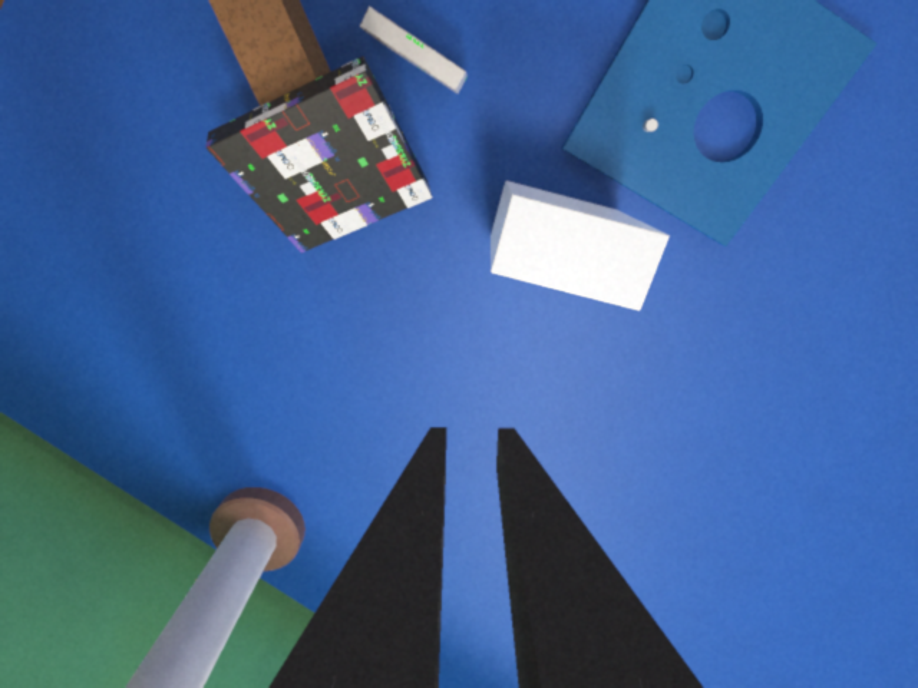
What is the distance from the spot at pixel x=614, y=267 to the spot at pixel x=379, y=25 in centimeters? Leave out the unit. 22.1
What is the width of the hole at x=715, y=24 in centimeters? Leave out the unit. 1.8
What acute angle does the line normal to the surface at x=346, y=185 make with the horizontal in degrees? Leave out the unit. 54
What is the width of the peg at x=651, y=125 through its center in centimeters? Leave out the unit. 0.8
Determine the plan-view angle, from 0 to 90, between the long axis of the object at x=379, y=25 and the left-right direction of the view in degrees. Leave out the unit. 31
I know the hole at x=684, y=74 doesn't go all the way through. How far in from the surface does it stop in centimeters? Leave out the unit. 0.4
